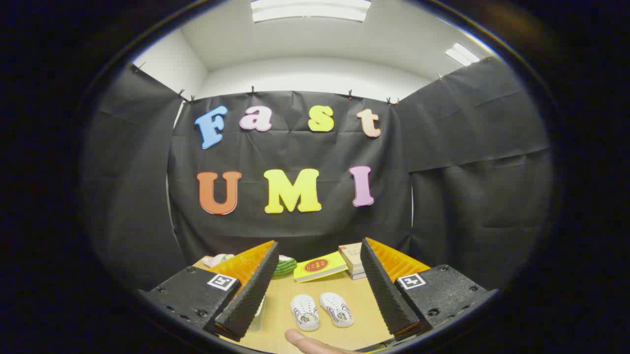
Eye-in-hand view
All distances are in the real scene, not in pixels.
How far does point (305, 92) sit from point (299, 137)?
470 mm

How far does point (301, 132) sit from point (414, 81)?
1762 mm

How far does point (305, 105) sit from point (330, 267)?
1194 mm

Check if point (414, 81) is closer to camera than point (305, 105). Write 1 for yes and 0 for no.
0

